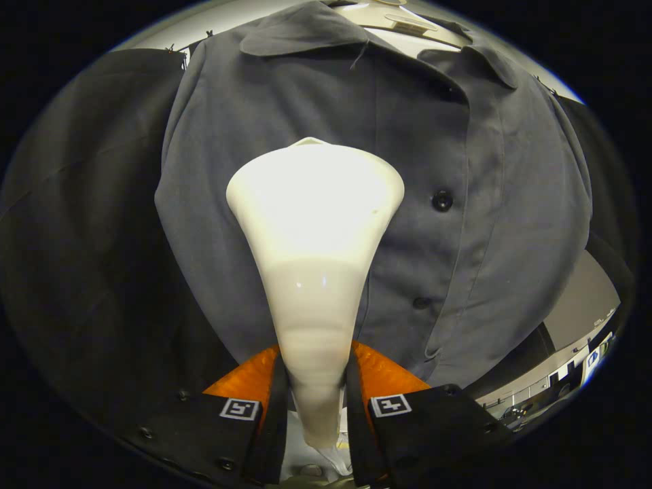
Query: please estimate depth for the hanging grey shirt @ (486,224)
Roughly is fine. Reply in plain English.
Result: I'd estimate 160 millimetres.
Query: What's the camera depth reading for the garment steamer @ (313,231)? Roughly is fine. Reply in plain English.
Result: The garment steamer @ (313,231) sits about 110 millimetres away.
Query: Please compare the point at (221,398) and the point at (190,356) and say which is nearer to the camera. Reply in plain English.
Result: The point at (221,398), I think.
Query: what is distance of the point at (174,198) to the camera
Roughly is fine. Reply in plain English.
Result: 170 millimetres or so.
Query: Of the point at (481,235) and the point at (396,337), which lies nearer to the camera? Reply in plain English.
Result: The point at (481,235).
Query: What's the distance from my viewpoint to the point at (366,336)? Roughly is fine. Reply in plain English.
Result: The point at (366,336) sits about 215 millimetres away.
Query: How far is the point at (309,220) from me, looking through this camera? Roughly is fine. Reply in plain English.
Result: It's 110 millimetres away.
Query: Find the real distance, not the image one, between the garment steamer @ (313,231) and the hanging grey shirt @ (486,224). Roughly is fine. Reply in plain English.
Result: Looks like 158 millimetres.
